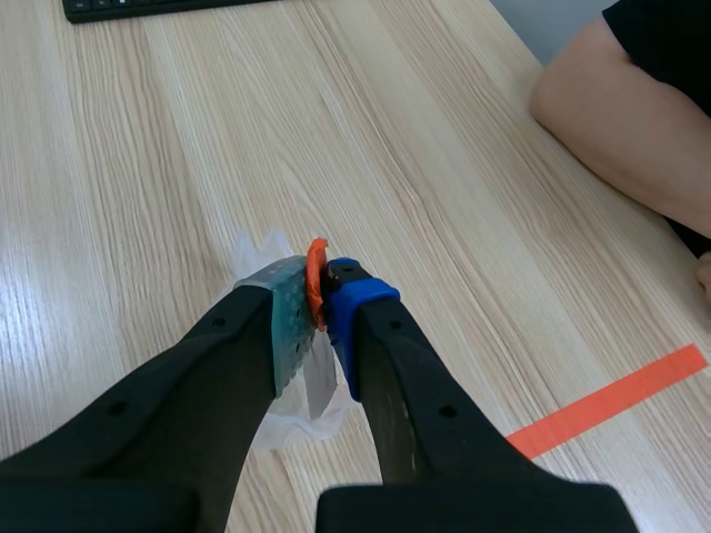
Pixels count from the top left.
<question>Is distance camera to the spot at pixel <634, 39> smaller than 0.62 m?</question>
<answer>yep</answer>
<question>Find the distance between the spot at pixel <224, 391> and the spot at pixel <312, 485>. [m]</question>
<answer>0.23</answer>
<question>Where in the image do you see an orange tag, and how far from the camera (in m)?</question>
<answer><317, 275>, 0.12 m</answer>
